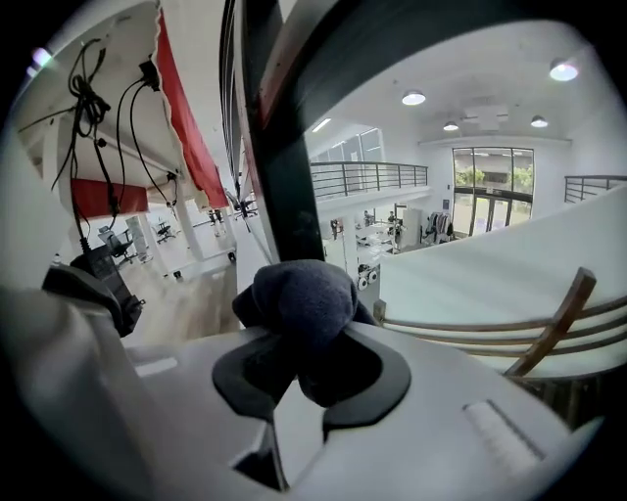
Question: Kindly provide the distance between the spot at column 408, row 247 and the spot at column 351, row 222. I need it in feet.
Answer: 16

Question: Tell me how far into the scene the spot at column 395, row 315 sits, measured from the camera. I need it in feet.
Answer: 7

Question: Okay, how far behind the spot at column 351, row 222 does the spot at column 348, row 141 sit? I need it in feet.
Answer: 5

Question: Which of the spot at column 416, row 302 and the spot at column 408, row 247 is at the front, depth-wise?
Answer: spot at column 416, row 302

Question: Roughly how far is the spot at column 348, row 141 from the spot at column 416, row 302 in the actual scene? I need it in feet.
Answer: 21

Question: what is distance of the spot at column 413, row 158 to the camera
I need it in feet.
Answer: 17

